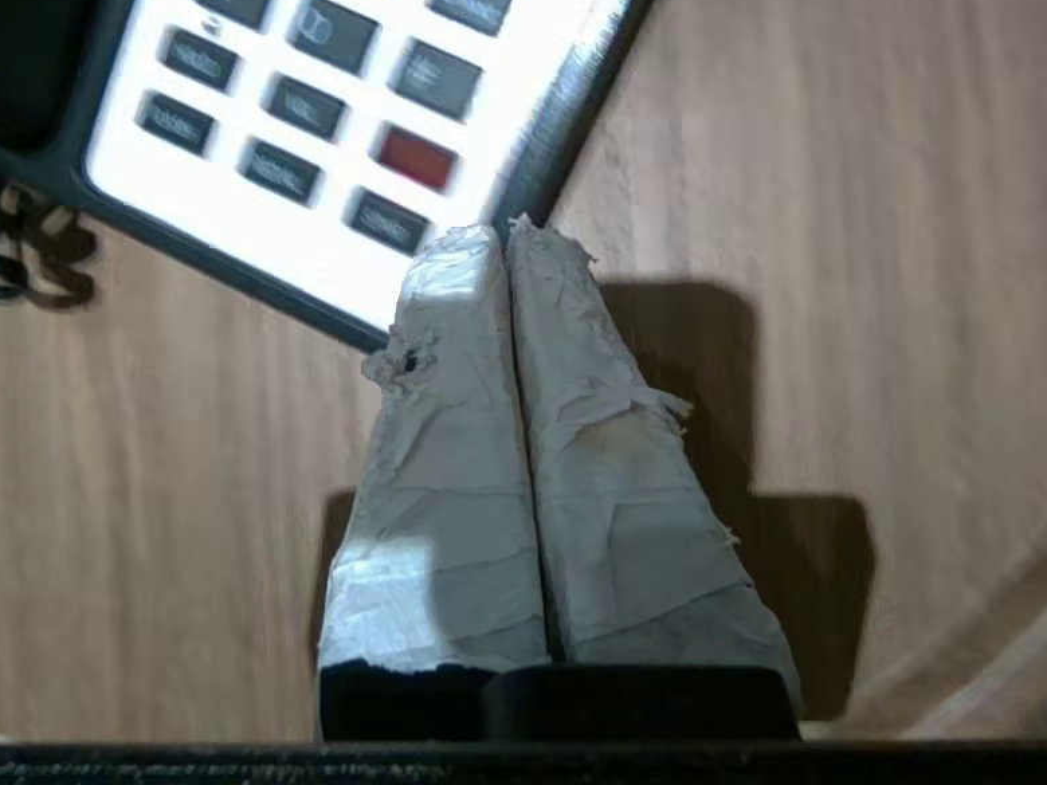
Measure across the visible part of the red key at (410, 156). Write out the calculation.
Real span ≈ 1.3 cm
Edge pixels: (381, 143), (448, 174)
Span in pixels = √((448 − 381)² + (174 − 143)²) = 74 px
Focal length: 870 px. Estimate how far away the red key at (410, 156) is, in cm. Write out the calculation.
Depth = focal length × real span / span in pixels = 870 × 1.3 / 74 = 15.3 cm
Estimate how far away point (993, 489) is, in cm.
16.6
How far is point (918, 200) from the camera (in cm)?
16.9
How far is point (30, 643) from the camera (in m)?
0.20
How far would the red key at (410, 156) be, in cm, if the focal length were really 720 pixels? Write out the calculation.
Depth = focal length × real span / span in pixels = 720 × 1.3 / 74 = 12.6 cm
